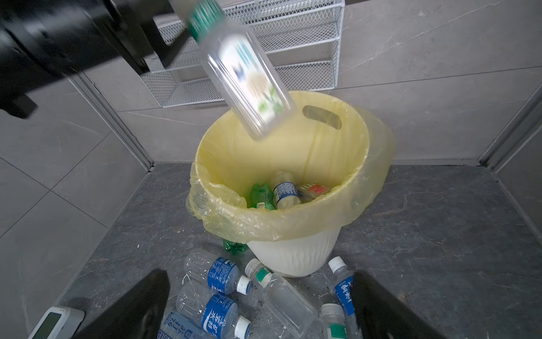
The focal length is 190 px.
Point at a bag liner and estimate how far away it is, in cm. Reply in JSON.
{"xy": [234, 217], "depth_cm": 21.8}
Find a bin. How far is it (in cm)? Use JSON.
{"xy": [293, 252], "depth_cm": 30.9}
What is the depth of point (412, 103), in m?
0.473
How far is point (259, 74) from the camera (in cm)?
19.5
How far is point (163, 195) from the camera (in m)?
0.698
